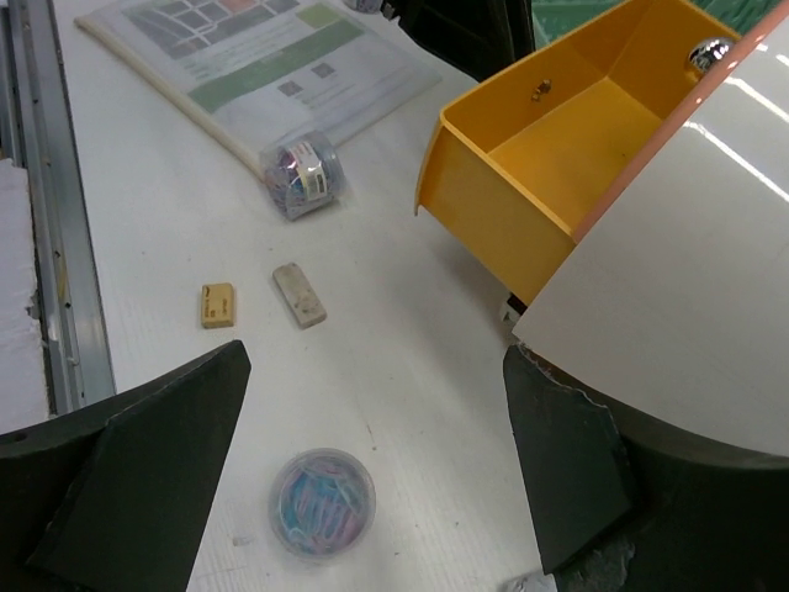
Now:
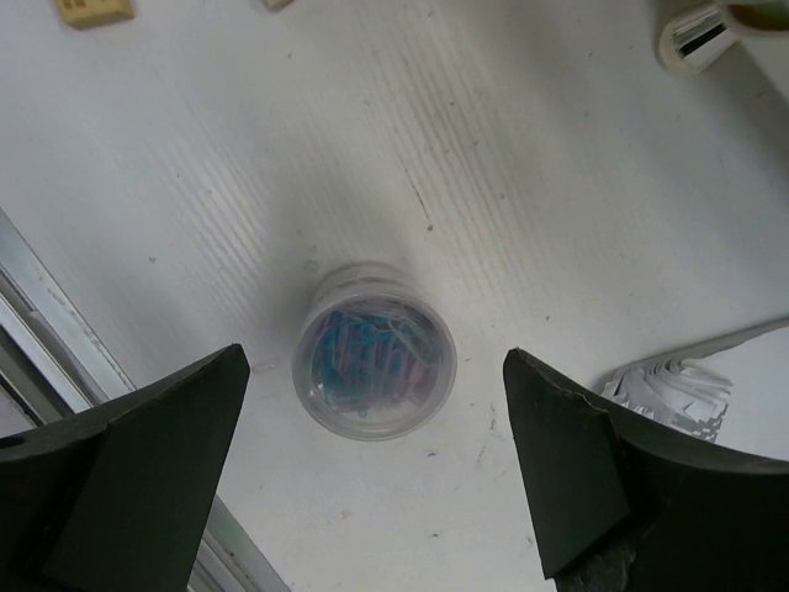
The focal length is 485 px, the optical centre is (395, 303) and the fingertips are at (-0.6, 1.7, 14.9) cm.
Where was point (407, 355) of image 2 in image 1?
[346, 509]
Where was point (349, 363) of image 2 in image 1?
[306, 509]
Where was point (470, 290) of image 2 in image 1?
[399, 494]
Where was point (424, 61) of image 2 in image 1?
[377, 356]
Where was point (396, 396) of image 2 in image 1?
[333, 538]
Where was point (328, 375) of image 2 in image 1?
[291, 517]
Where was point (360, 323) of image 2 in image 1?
[317, 480]
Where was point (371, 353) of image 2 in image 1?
[321, 504]
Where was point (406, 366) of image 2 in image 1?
[343, 518]
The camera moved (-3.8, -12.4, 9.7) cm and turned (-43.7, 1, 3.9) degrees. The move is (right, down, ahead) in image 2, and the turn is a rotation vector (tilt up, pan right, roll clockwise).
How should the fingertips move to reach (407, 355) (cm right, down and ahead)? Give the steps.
Match in image 1: (346, 509)
Lens distortion: small
Without the rotation = (346, 509) rotated by (43.7, -1, -3.9) degrees = (339, 123)
Parallax in y = 123 - 355 = -232 px
Pixels from centre = 123 - 303 = -180 px
Depth = (focal length · move down - pixels from centre · move ahead) / parallax = (485 · (-12.4) - (-180) · 9.7) / (-232) = (-6014 - (-1746)) / (-232) = -4268 / (-232) = 18.4 cm
Right of the camera = (x - centre x) · depth / focal length = (407 - 395) · 18.4 / 485 = 0.5 cm
Down from the camera = (y - centre y) · depth / focal length = (355 - 303) · 18.4 / 485 = 2.0 cm
Offset = (right, down, depth) - fingertips = (0.5, 2.0, 18.4) - (-0.6, 1.7, 14.9) = (1.1, 0.3, 3.5) cm
If I closed now, would that point be between the fingertips? no
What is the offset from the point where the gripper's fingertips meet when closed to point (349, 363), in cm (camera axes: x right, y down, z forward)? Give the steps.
Match in image 1: (306, 509)
Lens distortion: small
Without the rotation = (306, 509) rotated by (43.7, -1, -3.9) degrees = (300, 126)
Parallax in y = 126 - 363 = -237 px
Pixels from centre = 126 - 303 = -177 px
Depth = (focal length · move down - pixels from centre · move ahead) / parallax = (485 · (-12.4) - (-177) · 9.7) / (-237) = (-6014 - (-1716.9)) / (-237) = -4297.1 / (-237) = 18.1 cm
Right of the camera = (x - centre x) · depth / focal length = (349 - 395) · 18.1 / 485 = -1.7 cm
Down from the camera = (y - centre y) · depth / focal length = (363 - 303) · 18.1 / 485 = 2.2 cm
Offset = (right, down, depth) - fingertips = (-1.7, 2.2, 18.1) - (-0.6, 1.7, 14.9) = (-1.1, 0.5, 3.2) cm
If I closed now, would that point be between the fingertips? no
